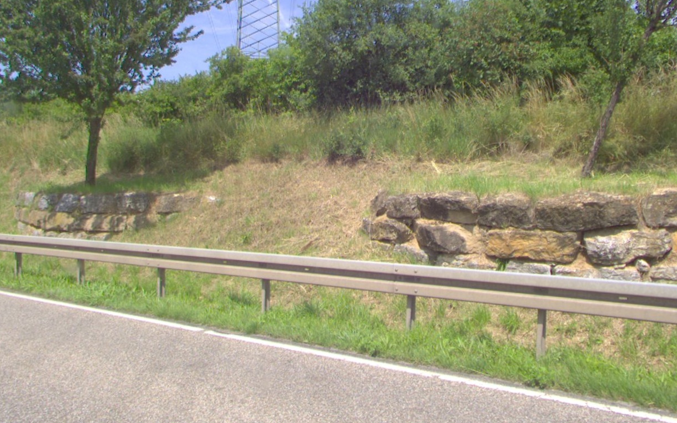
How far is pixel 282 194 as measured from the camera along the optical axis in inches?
461

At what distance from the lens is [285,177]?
1209 cm

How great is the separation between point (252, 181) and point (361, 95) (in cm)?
346

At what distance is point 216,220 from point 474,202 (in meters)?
6.05

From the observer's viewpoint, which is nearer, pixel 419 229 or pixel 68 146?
pixel 419 229

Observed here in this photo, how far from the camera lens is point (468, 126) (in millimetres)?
11068

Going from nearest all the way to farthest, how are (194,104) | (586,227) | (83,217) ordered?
(586,227) → (83,217) → (194,104)

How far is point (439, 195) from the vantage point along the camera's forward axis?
7.76m

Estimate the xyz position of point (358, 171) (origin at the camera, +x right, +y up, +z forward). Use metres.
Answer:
(0.43, 0.81, 11.42)

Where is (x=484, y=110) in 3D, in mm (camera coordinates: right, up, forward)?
(2675, 1780, 9874)

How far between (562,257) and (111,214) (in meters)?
9.91

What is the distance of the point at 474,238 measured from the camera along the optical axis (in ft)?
24.7

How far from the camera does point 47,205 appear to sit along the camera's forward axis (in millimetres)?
13350

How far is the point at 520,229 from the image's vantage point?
7026mm

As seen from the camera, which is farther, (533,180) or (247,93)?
(247,93)

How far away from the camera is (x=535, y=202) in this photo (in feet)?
22.6

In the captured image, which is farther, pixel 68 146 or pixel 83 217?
pixel 68 146

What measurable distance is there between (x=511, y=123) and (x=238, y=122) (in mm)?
8275

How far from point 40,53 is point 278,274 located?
26.2ft

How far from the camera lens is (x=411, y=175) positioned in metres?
10.5

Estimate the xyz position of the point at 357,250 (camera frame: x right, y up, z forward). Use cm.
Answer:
(31, -62, 894)

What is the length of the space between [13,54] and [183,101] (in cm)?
694

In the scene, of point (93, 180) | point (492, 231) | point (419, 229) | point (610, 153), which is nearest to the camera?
point (492, 231)
